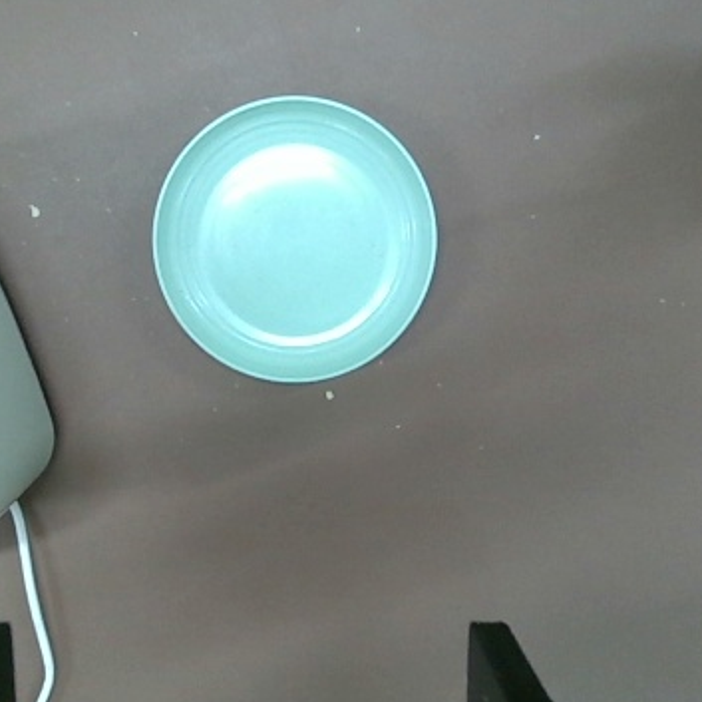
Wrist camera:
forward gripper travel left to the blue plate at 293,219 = 399 mm
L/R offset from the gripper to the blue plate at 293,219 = 10 mm to the right
